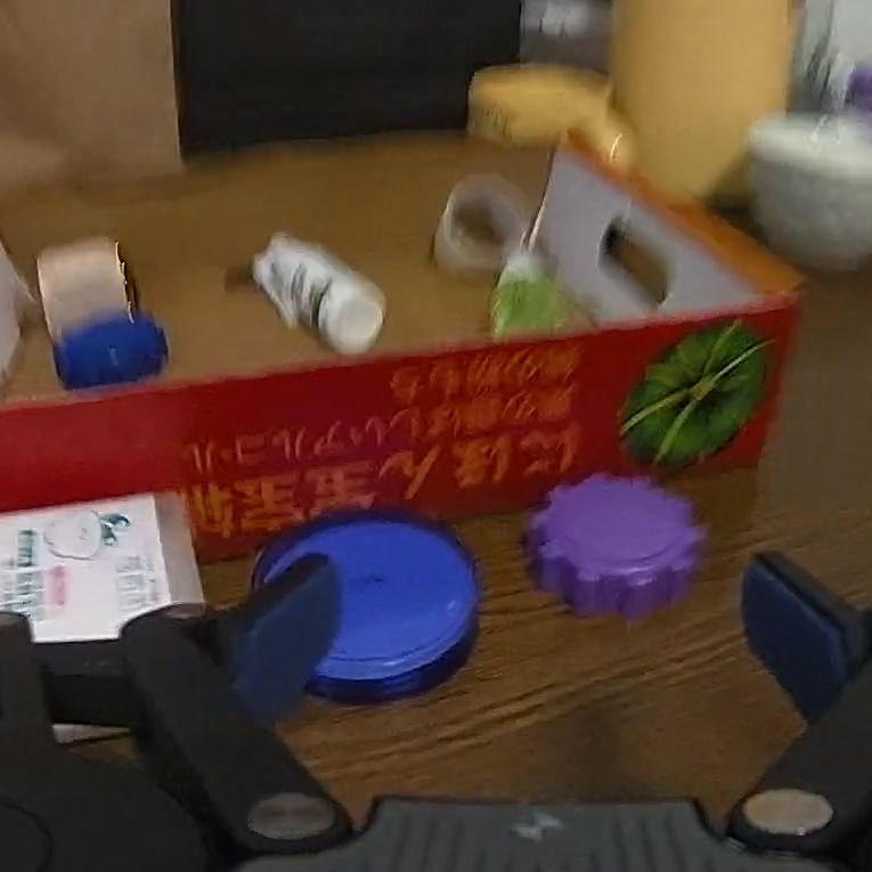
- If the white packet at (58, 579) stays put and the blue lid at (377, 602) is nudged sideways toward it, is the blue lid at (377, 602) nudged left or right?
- left
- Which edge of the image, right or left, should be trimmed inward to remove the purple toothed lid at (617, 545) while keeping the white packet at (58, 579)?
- right
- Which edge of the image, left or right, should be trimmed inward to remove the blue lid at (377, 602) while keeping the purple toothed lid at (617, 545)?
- left
